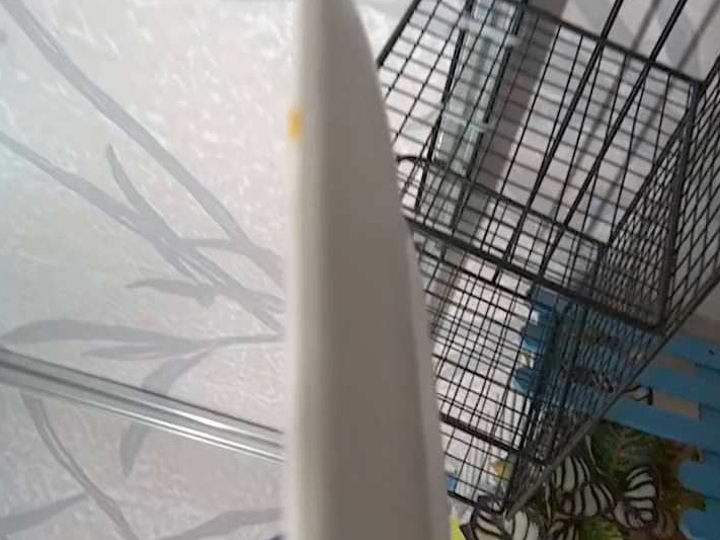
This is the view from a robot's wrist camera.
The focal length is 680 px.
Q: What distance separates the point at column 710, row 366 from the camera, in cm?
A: 51.1 cm.
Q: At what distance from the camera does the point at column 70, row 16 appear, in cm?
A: 53.4 cm.
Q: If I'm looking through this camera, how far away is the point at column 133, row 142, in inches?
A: 23.8 in.
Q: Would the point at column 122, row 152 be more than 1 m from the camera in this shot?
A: No.
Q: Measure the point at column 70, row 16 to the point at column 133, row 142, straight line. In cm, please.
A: 10.0 cm.
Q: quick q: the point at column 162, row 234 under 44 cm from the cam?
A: No.
